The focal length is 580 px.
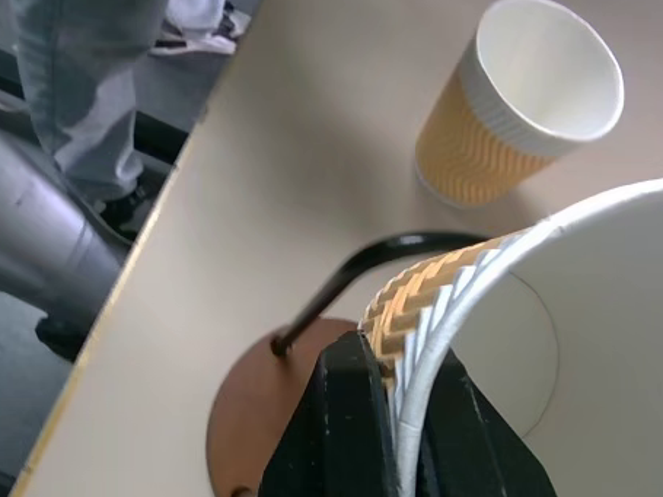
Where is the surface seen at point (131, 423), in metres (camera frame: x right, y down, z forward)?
(-0.080, 0.070, 0.225)

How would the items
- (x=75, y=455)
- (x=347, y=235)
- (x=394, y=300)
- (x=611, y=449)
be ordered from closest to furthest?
1. (x=394, y=300)
2. (x=611, y=449)
3. (x=75, y=455)
4. (x=347, y=235)

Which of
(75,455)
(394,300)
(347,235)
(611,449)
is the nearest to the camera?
(394,300)

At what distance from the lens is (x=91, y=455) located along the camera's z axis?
0.216 m

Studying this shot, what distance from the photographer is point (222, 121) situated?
0.977 ft

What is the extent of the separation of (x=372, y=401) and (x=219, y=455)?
0.182 meters

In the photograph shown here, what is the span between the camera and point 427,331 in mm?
72

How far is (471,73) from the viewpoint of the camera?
0.836ft

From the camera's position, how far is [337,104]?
0.328 metres

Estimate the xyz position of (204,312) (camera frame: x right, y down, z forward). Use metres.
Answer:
(-0.056, 0.028, 0.252)

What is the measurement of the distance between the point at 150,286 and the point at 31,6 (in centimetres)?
47.2

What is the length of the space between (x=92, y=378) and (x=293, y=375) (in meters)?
0.083

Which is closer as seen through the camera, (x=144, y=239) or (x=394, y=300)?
(x=394, y=300)

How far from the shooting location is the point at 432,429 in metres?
0.066

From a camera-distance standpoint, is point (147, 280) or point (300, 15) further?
point (300, 15)

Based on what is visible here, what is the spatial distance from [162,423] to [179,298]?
0.176 feet

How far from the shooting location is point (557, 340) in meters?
0.133

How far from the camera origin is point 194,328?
0.814 ft

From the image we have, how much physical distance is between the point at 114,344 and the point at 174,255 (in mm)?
47

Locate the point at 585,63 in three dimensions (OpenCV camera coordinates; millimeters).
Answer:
(116, -85, 271)

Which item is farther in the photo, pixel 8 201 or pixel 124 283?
pixel 8 201

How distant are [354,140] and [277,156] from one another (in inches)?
1.88

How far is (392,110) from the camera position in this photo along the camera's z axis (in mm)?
340
